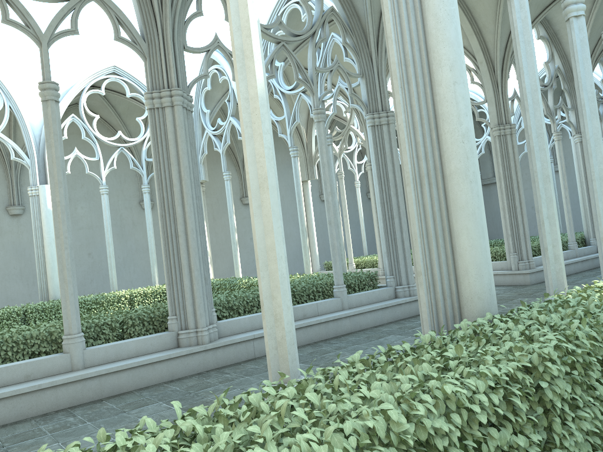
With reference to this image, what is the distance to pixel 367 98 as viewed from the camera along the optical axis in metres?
10.5

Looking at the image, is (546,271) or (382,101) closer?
(546,271)

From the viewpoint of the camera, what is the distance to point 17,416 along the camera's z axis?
5.86 m

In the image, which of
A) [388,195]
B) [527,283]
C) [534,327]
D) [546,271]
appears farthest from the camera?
[527,283]

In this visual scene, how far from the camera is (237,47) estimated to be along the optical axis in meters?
3.06

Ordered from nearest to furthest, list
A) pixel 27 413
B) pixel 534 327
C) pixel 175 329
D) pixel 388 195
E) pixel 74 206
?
pixel 534 327
pixel 27 413
pixel 175 329
pixel 388 195
pixel 74 206

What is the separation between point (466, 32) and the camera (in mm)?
13207

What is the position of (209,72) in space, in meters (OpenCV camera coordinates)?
(-2.77, -4.65, 15.78)

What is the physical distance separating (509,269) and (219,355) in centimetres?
895

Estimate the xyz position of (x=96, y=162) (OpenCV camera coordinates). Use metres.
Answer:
(-7.66, -2.39, 19.54)

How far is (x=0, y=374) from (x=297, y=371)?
4707mm

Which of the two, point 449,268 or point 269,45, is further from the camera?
point 269,45

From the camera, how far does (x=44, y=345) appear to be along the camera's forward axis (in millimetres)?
6757

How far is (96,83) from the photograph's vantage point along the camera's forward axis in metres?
17.5

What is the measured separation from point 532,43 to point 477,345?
11.4ft

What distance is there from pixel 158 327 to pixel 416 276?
4710mm

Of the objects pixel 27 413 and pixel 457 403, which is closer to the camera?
pixel 457 403

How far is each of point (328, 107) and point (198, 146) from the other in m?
8.21

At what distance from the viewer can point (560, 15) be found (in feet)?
49.9

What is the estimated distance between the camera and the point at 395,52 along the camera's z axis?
12.9 ft

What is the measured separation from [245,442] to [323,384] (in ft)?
2.22

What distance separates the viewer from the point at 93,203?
19.3m

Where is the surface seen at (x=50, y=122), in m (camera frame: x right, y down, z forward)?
(-3.21, -1.33, 6.70)
